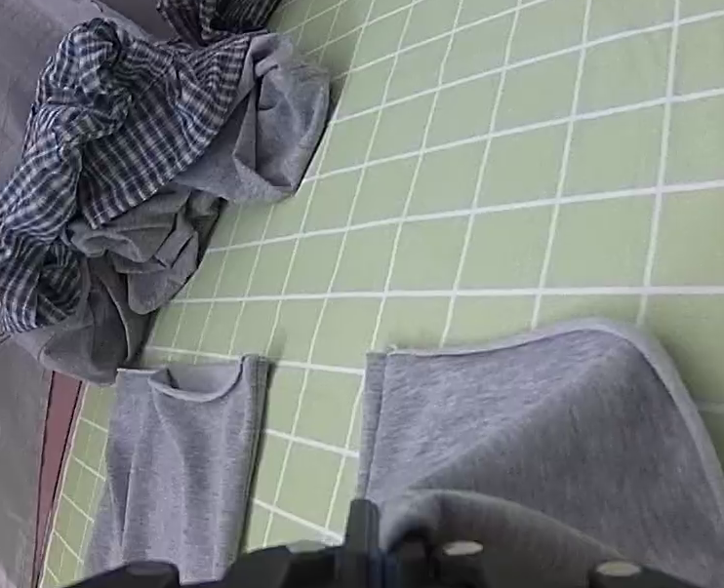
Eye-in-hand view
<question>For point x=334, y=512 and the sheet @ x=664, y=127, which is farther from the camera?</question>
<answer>point x=334, y=512</answer>
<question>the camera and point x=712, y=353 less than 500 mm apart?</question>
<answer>yes</answer>
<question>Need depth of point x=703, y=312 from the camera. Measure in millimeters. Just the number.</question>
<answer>206</answer>
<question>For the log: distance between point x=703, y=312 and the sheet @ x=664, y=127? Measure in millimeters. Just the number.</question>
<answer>73</answer>
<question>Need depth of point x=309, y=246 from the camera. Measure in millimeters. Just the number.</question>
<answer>405</answer>
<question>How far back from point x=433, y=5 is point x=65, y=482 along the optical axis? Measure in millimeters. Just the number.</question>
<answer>240</answer>
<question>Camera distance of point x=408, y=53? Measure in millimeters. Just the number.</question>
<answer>395</answer>
